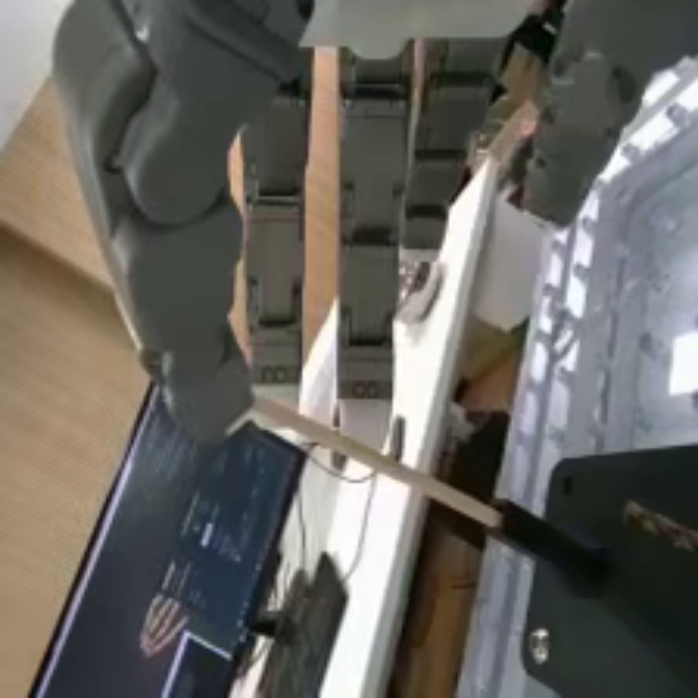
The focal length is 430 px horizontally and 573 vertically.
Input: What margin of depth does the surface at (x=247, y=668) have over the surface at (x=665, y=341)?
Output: 0.804 metres.
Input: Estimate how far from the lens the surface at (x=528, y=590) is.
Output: 0.205 metres.
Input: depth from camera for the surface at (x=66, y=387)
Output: 2.310 metres.
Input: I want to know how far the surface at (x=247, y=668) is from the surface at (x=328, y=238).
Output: 2.072 metres.
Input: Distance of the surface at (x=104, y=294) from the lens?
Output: 2.440 metres.
